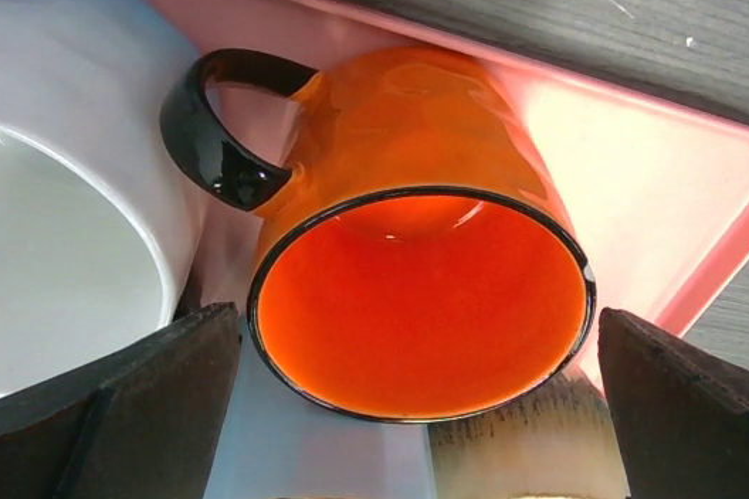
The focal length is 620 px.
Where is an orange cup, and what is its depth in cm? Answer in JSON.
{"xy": [420, 296], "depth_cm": 21.4}
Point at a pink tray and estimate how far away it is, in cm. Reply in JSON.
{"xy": [675, 182], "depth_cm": 24.2}
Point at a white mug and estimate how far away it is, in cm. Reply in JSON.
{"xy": [14, 210], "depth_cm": 19.0}
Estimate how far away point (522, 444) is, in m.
0.22
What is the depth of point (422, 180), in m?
0.13
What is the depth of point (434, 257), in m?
0.23
